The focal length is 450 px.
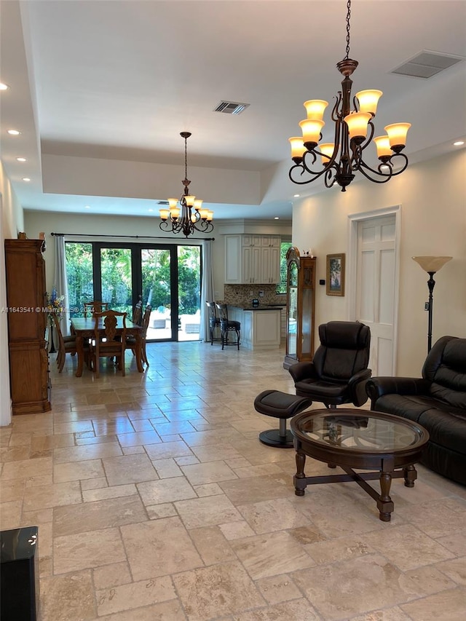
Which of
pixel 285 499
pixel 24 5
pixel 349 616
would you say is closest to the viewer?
pixel 349 616

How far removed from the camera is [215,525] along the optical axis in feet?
9.12

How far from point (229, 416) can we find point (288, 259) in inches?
134

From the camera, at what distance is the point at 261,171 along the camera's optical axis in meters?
7.72

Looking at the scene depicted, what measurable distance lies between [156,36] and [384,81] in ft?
7.00

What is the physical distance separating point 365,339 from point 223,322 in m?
4.83

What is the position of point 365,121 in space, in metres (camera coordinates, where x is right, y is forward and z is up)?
(0.76, 2.57, 1.08)

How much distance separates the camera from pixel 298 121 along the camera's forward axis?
201 inches

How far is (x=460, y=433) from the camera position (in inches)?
125

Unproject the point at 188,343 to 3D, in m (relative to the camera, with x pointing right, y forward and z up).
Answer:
(-1.02, 10.21, -0.75)

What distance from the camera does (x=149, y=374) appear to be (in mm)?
7027

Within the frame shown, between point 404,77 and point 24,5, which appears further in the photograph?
point 404,77

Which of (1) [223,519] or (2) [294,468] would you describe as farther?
(2) [294,468]

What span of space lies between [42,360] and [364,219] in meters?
4.33

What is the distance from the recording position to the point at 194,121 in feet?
16.6

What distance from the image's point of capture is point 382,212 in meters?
5.44

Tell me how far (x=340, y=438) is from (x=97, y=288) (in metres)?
7.62

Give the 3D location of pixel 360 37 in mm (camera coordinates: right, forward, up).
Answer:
(938, 3285, 2004)

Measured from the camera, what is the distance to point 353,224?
607cm

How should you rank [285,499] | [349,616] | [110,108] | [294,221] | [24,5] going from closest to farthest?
[349,616] → [24,5] → [285,499] → [110,108] → [294,221]

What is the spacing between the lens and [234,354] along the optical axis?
891 cm

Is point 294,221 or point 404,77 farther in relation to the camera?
point 294,221

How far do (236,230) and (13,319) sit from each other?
5964 millimetres
